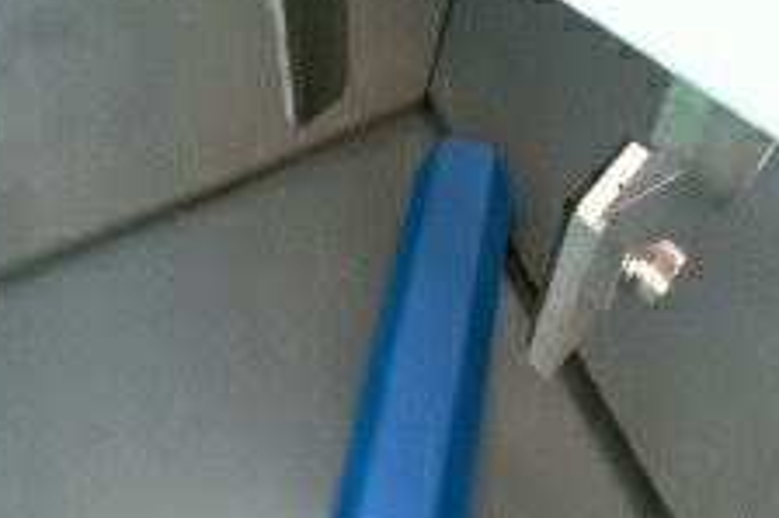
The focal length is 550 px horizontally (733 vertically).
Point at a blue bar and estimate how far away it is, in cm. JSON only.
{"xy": [401, 516], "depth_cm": 18.7}
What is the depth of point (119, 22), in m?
0.273
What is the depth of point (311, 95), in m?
0.164
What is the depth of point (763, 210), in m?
0.213
